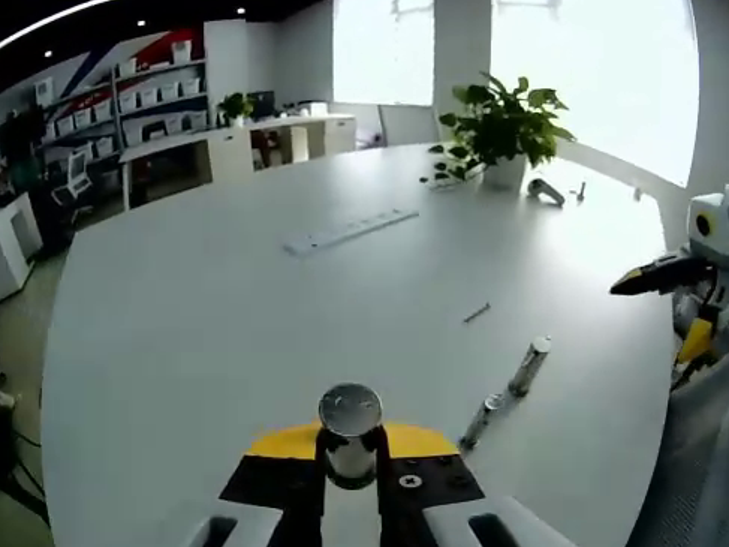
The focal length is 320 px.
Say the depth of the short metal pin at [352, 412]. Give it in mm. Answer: Approximately 91 mm
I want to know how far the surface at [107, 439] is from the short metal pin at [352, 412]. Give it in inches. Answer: Approximately 11.7 in
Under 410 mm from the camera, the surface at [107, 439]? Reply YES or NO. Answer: YES
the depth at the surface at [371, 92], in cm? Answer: Approximately 343.6 cm
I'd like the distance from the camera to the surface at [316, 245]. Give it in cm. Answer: Approximately 53.6 cm
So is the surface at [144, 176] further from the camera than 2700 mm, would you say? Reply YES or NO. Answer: YES
